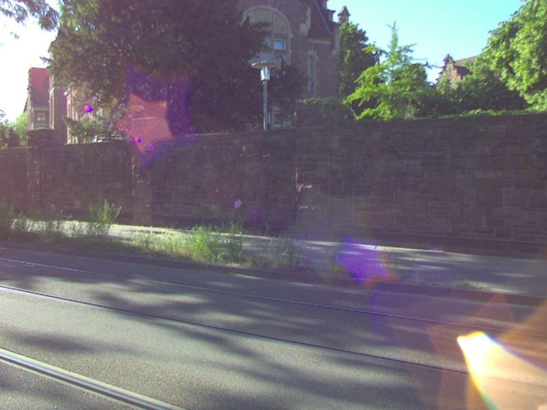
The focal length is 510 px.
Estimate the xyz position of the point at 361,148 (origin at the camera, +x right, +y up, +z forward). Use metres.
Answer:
(1.65, 1.09, 10.28)

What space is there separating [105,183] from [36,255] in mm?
4573

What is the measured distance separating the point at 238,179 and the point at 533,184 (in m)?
5.57

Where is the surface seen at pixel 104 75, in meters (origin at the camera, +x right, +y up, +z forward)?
(-6.52, 4.89, 18.85)

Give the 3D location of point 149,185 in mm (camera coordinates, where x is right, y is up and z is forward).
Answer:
(-3193, 484, 12860)

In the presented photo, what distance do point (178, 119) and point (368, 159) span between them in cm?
1004

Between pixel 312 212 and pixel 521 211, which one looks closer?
pixel 521 211

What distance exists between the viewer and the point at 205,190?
39.9ft

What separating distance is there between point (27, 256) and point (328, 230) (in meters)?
5.99

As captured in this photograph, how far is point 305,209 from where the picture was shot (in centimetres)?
1079

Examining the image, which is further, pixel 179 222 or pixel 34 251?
pixel 179 222

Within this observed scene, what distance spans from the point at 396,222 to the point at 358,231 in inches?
28.1

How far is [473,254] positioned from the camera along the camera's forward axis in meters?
9.38

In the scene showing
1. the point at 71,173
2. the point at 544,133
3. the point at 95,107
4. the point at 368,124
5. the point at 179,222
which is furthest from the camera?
the point at 95,107

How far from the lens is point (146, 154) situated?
42.4ft

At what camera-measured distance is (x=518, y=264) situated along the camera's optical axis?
28.1ft

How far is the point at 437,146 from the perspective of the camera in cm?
965

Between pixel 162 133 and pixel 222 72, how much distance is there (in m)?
4.56

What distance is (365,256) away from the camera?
8907mm

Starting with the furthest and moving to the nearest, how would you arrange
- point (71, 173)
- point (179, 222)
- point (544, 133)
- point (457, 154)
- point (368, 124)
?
point (71, 173), point (179, 222), point (368, 124), point (457, 154), point (544, 133)

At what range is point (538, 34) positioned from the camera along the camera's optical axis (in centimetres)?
1577

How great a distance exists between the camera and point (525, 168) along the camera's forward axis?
29.6ft

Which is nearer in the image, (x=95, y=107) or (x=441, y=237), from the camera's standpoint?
(x=441, y=237)
